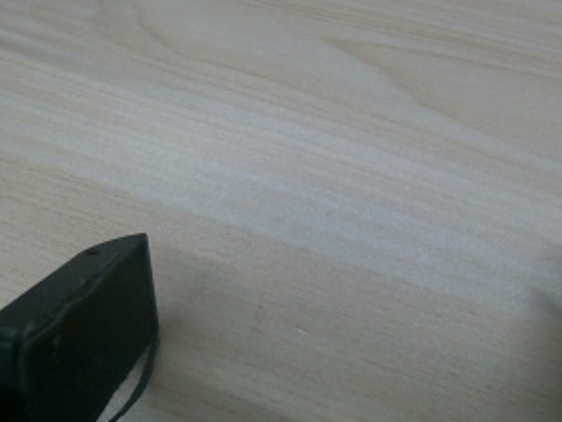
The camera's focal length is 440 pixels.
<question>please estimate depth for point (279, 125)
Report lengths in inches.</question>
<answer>Around 4.9 in.</answer>
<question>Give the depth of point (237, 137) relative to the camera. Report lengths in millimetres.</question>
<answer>Somewhere near 124 mm.</answer>
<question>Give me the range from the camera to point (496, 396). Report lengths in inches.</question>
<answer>About 3.4 in from the camera.</answer>
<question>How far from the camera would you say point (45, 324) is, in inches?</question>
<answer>It's roughly 2.3 in from the lens.</answer>
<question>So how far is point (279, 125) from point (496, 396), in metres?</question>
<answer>The distance is about 0.086 m.</answer>
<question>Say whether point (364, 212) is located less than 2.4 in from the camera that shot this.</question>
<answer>Nope.</answer>
